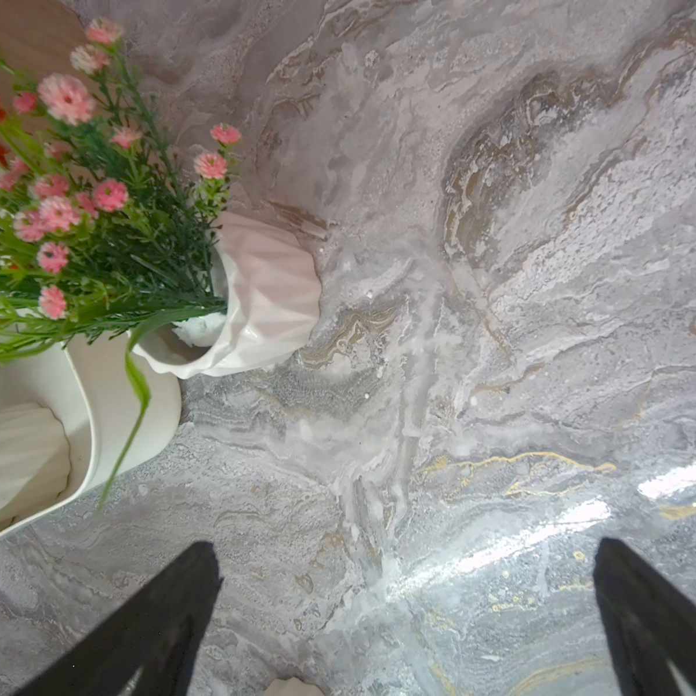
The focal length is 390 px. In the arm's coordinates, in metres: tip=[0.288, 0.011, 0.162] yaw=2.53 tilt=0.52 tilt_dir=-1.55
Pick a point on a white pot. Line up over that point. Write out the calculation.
White pot: at (274, 288)
Going straight down, the gripper lands at: (481, 417)
Gap right in the image ≈ -0.110 m
Gap up in the image ≈ 0.071 m
Image right, in the arm's axes = (cos(yaw), sin(yaw)) = (cos(2.53), sin(2.53)) = (-0.819, 0.574)
Image up, in the arm's axes = (-sin(yaw), cos(yaw)) = (-0.574, -0.819)
Move = gap right · image right + gap up · image up = -0.110 · (-0.819, 0.574) + 0.071 · (-0.574, -0.819) = (0.049, -0.121) m
Goal = tip + move = (0.288, 0.011) + (0.049, -0.121) = (0.337, -0.110) m
Length of the move = √(0.049² + (-0.121)²) = 0.131 m
Already lined up (within 0.02 m)? 0.131 ≥ 0.02, so no
